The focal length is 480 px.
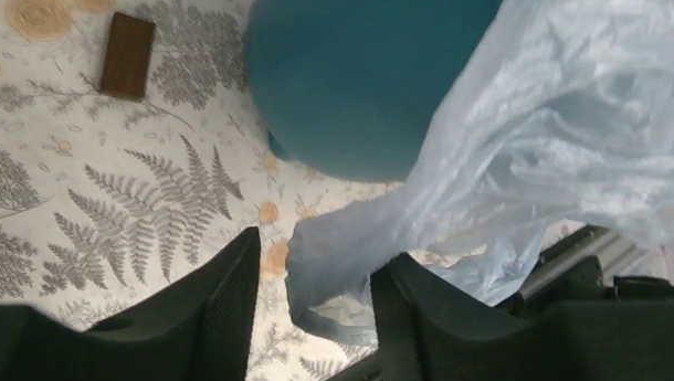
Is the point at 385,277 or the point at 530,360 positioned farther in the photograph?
the point at 385,277

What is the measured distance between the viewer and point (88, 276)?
32.0 cm

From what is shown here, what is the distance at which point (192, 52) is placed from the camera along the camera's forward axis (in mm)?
373

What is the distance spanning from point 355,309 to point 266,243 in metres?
0.255

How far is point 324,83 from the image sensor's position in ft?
0.911

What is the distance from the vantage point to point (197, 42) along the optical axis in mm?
376

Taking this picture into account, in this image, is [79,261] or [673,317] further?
[79,261]

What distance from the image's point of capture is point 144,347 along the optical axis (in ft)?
0.161

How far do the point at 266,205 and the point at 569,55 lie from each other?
0.316 meters

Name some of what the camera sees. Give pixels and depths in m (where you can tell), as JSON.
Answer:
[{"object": "bag", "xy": [570, 102]}, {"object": "bin", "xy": [370, 23], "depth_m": 0.232}]

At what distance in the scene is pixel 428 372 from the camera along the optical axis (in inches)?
2.71

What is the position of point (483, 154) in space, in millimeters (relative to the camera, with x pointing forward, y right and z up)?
(115, 35, 9)

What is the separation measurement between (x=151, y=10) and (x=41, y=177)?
5.88 inches

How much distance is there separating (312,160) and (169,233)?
0.121 meters

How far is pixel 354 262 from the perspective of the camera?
0.405ft

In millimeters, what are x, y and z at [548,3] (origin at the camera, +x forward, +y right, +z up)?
(101, 45, 40)

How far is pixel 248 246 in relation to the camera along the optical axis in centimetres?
12.6

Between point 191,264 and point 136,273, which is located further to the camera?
point 191,264
